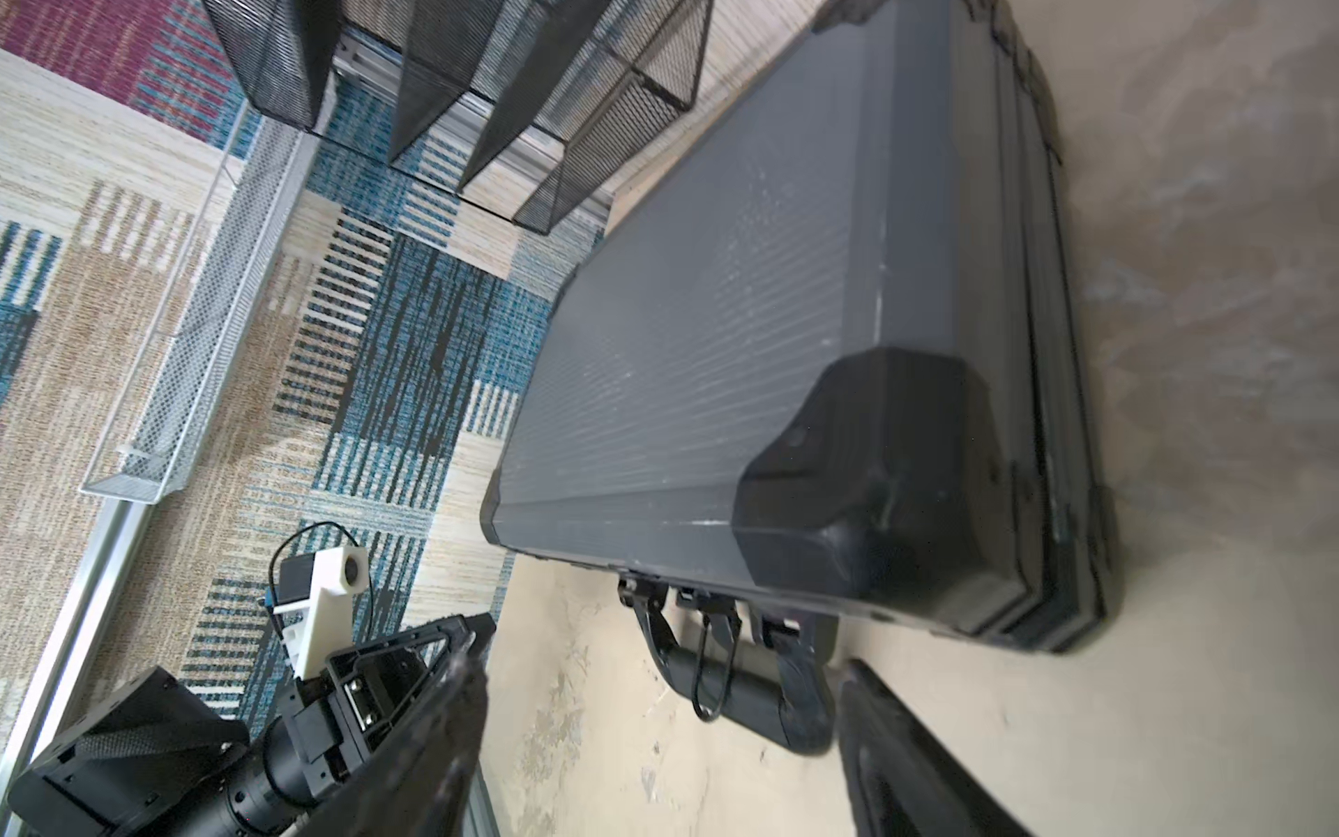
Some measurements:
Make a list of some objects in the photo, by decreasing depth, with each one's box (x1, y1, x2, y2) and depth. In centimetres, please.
- patterned rug: [0, 0, 818, 734], 61.0 cm
- white metal mesh tray: [81, 105, 319, 504], 47.4 cm

